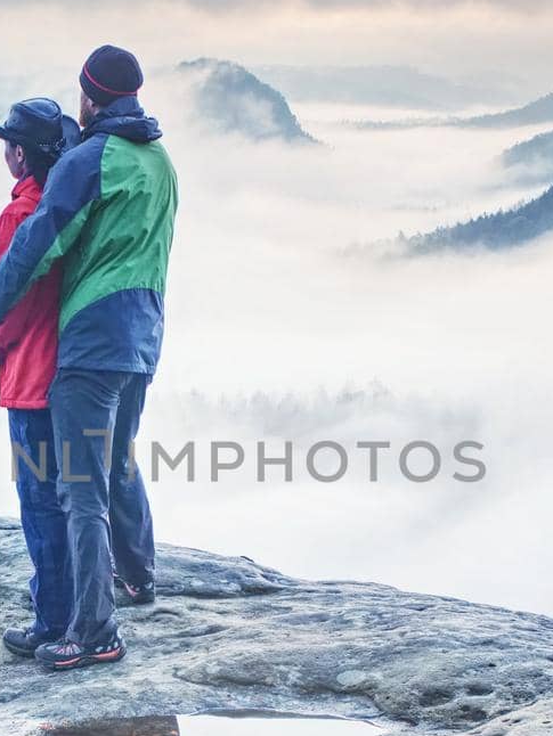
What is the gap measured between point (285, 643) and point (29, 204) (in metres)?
5.01

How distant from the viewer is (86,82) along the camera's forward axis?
12995mm

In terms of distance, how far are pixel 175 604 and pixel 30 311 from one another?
13.4ft

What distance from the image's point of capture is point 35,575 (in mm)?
13886

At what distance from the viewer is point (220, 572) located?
17.0 meters

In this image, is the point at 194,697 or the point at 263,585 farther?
the point at 263,585

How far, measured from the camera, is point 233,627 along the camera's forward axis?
1479cm

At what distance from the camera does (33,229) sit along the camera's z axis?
12.6 m

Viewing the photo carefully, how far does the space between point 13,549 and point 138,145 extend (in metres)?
6.37

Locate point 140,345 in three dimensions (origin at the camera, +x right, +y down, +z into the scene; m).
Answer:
(-1.28, -0.20, 13.19)

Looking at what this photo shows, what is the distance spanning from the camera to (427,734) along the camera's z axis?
11.6 m

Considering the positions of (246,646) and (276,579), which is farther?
(276,579)

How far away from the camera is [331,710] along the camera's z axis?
12426 mm

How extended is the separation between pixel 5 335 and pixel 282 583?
548 cm

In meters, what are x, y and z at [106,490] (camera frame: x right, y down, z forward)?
(-1.64, 1.19, 13.45)

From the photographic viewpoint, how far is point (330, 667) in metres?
13.3

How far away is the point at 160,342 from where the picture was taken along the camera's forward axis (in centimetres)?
1389

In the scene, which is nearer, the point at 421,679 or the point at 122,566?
the point at 421,679

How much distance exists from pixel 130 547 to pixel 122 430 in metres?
1.77

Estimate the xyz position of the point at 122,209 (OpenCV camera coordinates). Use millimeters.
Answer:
(-1411, -1442, 12912)

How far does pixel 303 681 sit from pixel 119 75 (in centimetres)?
586
